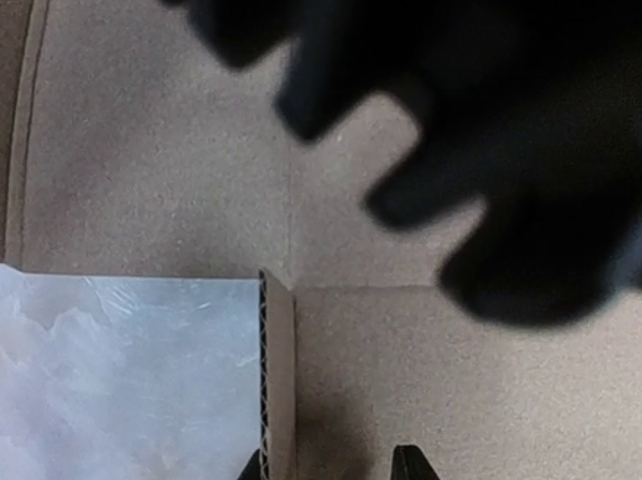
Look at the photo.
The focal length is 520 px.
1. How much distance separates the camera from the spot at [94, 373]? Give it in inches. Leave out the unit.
4.6
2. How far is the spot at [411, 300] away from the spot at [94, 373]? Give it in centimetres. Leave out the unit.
8.0
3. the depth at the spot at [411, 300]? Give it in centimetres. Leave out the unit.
12.3
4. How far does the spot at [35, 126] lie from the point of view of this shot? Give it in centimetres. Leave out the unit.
11.3
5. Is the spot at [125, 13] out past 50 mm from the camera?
yep
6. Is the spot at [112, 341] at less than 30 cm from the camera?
yep
